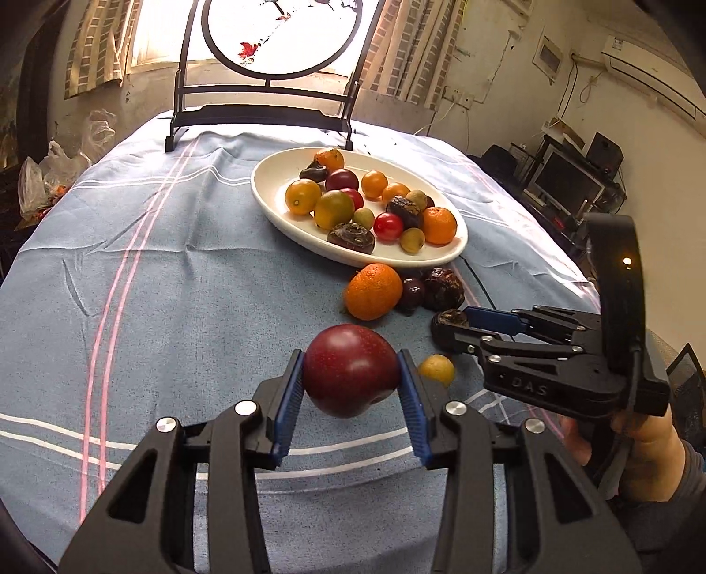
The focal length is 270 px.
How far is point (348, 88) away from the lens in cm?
44.5

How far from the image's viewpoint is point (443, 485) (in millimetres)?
125

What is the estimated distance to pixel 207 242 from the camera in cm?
21.6

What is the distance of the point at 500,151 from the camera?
1.146 meters

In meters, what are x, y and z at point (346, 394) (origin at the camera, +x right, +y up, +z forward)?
(-0.001, -0.040, 0.099)

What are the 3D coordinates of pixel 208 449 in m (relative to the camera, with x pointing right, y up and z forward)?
(-0.041, -0.046, 0.061)

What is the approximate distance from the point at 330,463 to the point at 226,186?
0.307m

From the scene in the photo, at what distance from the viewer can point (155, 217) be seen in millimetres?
221

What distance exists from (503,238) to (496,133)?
4.380ft

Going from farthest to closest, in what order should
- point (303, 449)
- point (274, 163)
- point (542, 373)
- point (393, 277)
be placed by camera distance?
1. point (274, 163)
2. point (393, 277)
3. point (303, 449)
4. point (542, 373)

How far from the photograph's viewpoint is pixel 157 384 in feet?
0.418

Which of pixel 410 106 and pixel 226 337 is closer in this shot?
pixel 226 337

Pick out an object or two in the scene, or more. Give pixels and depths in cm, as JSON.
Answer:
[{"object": "red plum", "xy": [350, 369], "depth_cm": 10.0}]

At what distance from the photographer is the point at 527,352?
5.20 inches

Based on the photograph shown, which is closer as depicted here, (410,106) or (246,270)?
(246,270)

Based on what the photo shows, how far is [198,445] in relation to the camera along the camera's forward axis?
61mm

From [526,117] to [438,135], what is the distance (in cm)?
66.5
